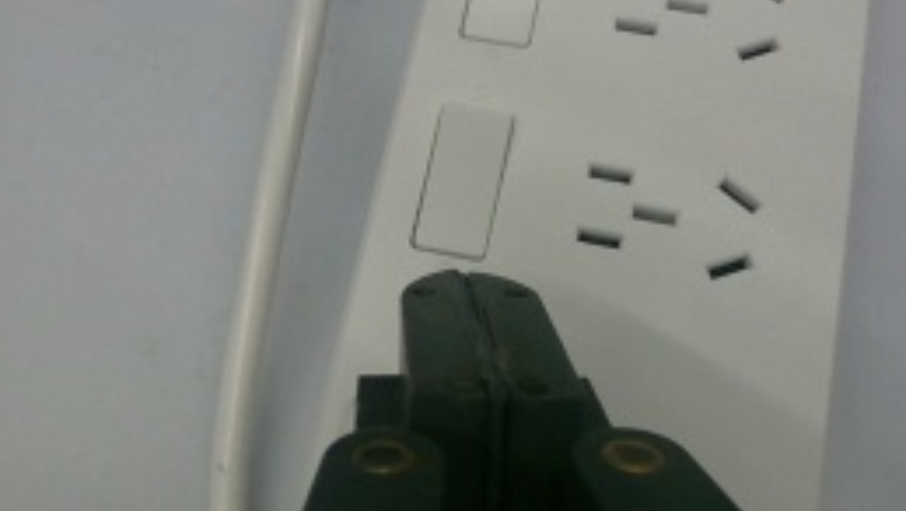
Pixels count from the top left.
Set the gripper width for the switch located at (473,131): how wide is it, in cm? Roughly 1.3 centimeters.
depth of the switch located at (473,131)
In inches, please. Roughly 5.6 inches.
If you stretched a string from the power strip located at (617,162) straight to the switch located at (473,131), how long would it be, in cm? Roughly 2.7 centimeters.
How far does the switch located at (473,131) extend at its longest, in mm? Roughly 28 millimeters.
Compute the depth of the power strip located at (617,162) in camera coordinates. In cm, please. Roughly 13.9 centimeters.
